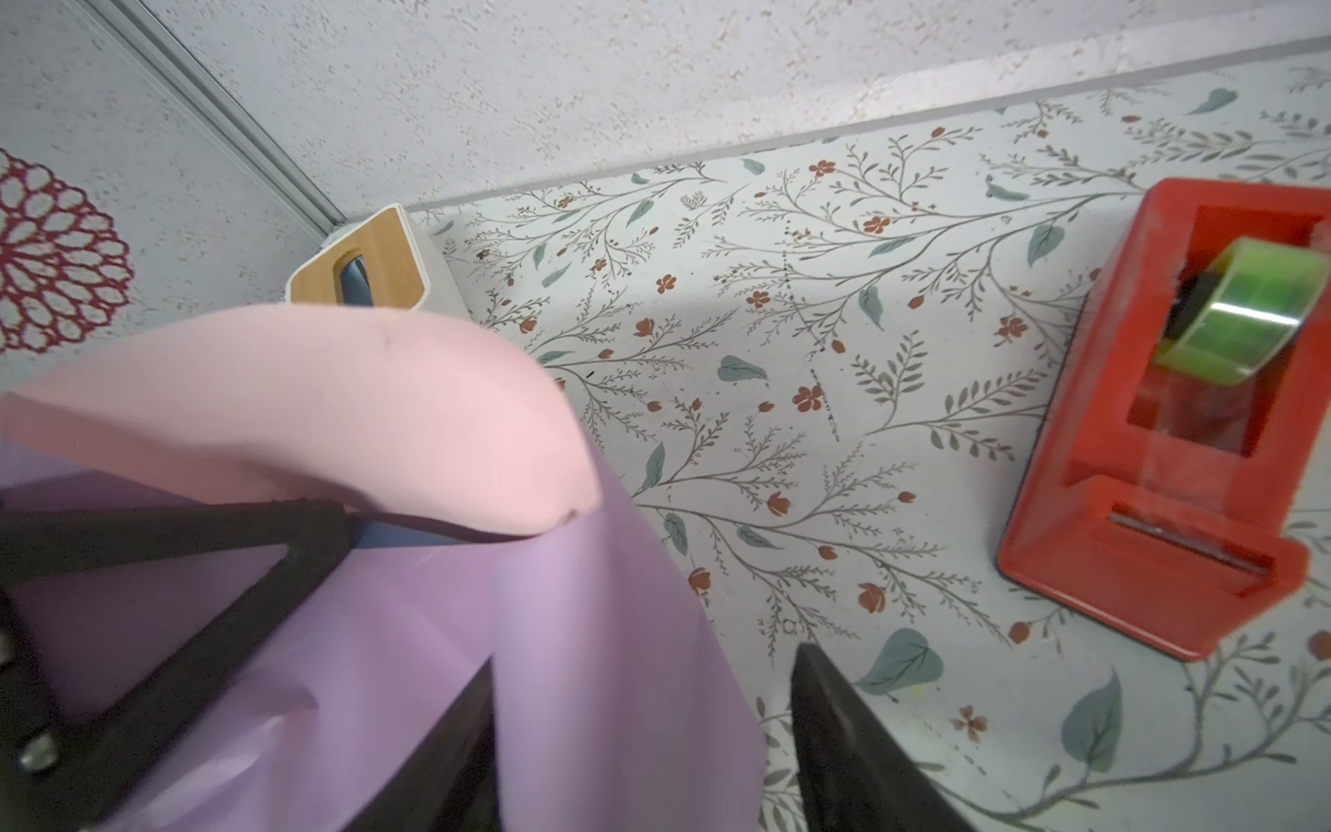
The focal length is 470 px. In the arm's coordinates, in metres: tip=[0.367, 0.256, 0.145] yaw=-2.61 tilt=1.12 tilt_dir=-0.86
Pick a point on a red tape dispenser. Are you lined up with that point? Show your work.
Red tape dispenser: pixel (1194, 383)
Where the gripper would land, going straight down: (765, 724)
Gap right in the image ≈ 0.169 m
Gap up in the image ≈ 0.091 m
Image right, in the arm's axes = (cos(yaw), sin(yaw)) = (cos(-2.61), sin(-2.61)) = (-0.862, -0.507)
Image up, in the arm's axes = (-sin(yaw), cos(yaw)) = (0.507, -0.862)
Move = gap right · image right + gap up · image up = 0.169 · (-0.862, -0.507) + 0.091 · (0.507, -0.862) = (-0.100, -0.164) m
Goal = tip + move = (0.367, 0.256) + (-0.100, -0.164) = (0.267, 0.092) m
Length of the move = √((-0.100)² + (-0.164)²) = 0.192 m
Lined up (within 0.02 m)? 0.192 ≥ 0.02, so no
